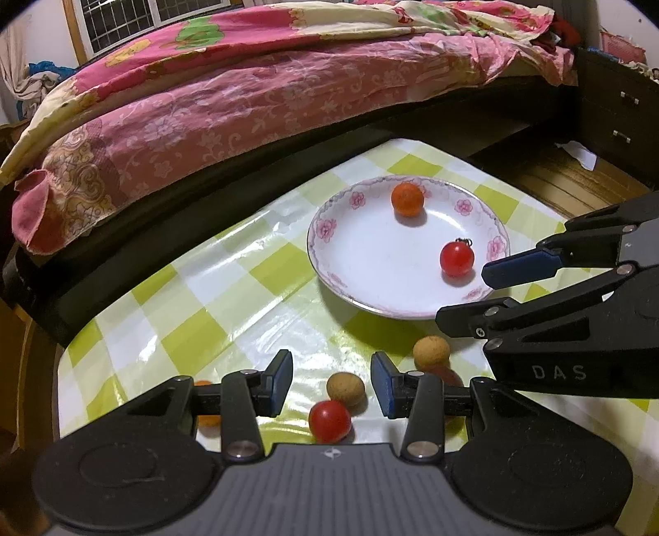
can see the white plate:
yes
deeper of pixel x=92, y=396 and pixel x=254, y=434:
pixel x=92, y=396
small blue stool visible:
no
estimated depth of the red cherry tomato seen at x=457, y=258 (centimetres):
25
